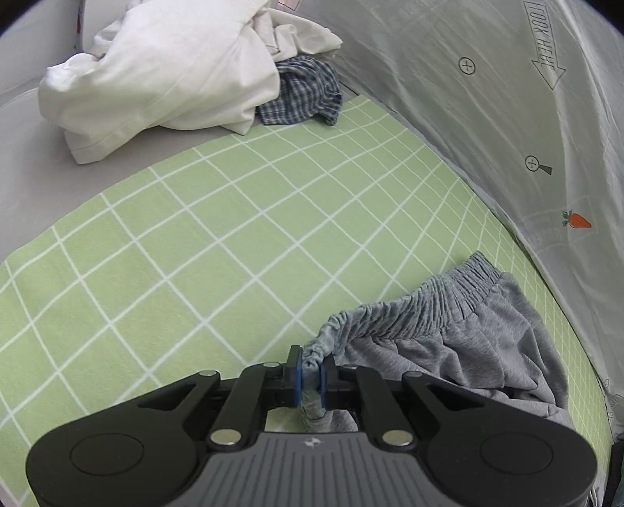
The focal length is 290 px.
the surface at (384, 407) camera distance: 7 cm.
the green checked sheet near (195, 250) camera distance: 19 cm.
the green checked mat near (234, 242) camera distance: 20 cm.
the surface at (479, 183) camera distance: 44 cm.
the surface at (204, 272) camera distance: 18 cm.
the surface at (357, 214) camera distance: 27 cm.
